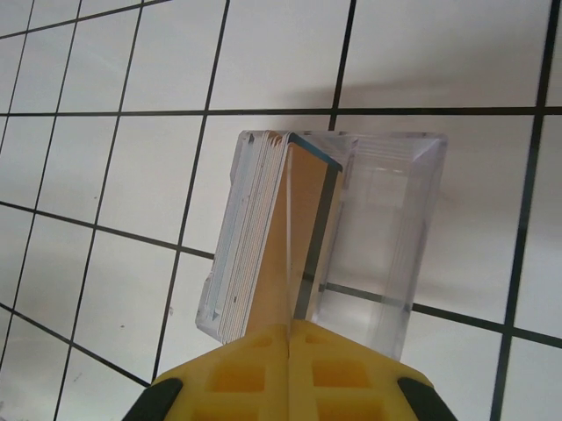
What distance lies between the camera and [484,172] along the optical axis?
0.164 m

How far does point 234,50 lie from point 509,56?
170 millimetres

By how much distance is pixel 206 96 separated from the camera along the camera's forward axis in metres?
0.254

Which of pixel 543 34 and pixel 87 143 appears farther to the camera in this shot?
pixel 87 143

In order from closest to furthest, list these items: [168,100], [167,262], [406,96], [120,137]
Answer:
1. [406,96]
2. [167,262]
3. [168,100]
4. [120,137]

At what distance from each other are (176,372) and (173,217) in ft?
0.652

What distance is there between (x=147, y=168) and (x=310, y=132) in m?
0.141

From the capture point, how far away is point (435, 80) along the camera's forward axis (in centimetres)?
17.9

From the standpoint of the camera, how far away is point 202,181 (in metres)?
0.245

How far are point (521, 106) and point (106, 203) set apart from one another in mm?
294

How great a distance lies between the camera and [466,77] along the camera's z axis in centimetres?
17.2

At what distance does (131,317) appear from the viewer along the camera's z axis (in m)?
0.261

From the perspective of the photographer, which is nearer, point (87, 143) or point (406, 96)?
point (406, 96)

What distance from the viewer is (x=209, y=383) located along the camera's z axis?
6.4 cm

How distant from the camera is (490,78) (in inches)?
6.59

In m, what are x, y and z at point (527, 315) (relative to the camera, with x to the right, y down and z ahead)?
(0.107, 0.044, 0.149)

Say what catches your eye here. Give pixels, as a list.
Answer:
- tan card [304, 228]

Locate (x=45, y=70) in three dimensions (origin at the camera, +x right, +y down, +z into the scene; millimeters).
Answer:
(-254, -155, 370)
